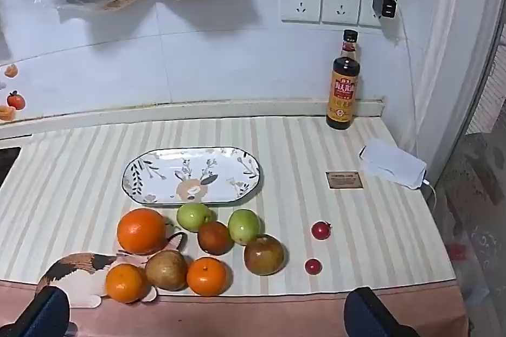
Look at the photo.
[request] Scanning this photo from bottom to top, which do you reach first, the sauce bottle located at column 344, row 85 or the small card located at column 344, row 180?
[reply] the small card
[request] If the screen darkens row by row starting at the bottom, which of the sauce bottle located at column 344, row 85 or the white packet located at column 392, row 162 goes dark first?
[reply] the white packet
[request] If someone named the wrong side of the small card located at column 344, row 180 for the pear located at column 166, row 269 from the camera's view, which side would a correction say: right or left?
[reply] left
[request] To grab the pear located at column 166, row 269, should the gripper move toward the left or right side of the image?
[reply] left
